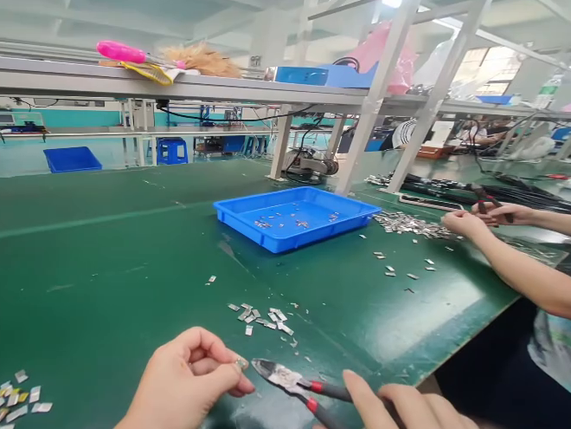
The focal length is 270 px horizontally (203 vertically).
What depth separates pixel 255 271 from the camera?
511mm

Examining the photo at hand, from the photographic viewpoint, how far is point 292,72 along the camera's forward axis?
2.241 feet

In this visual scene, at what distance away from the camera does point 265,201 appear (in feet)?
2.668

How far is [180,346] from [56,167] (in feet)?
10.535

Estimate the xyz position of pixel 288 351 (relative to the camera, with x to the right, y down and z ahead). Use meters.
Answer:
(-0.002, 0.225, 0.368)

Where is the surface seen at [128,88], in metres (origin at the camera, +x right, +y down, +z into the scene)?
(-0.275, -0.300, 0.403)

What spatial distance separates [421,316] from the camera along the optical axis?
487 millimetres

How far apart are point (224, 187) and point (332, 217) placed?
406mm

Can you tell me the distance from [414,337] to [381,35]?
3.421 feet

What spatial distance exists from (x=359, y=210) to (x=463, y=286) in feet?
1.039

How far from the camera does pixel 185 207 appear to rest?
74.0 cm

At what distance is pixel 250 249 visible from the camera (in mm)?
580

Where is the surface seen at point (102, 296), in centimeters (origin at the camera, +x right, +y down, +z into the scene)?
(-28.5, 17.5, 37.6)

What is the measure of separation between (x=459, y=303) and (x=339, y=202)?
1.409 feet

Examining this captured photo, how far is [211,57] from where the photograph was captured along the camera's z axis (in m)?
0.496

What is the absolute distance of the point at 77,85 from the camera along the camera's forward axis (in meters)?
0.371

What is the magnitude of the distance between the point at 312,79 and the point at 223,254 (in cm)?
61.3

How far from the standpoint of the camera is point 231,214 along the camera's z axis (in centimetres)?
64.2
